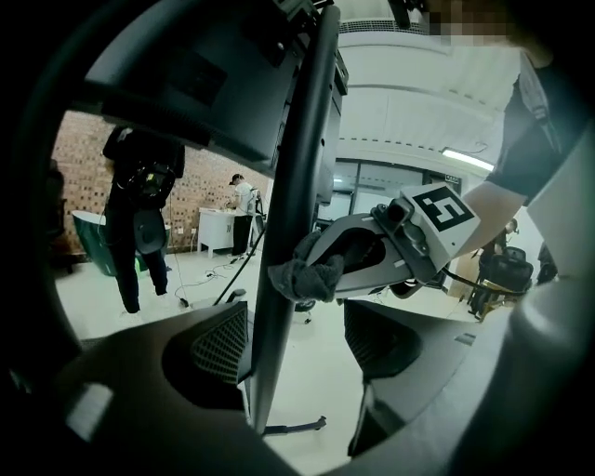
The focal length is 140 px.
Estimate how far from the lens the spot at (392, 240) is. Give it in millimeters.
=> About 131 mm
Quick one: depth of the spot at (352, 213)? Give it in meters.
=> About 3.263 m
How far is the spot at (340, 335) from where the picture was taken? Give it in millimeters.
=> About 1063 mm
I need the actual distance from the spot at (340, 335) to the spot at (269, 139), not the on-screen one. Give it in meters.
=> About 1.423 m
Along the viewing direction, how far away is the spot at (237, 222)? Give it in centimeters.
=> About 261.6 cm
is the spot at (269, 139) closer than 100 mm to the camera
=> No
